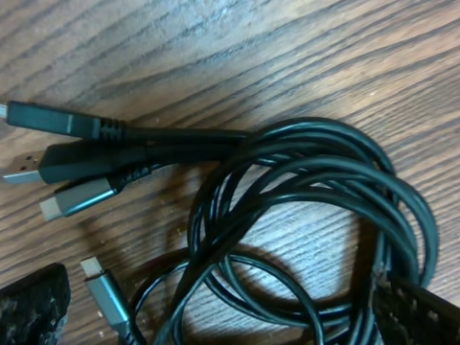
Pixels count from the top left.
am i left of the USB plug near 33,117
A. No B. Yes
A
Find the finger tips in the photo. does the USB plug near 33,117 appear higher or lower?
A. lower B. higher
B
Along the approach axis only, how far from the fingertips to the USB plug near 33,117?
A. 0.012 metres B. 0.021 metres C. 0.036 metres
C
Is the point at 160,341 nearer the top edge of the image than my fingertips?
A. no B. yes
A
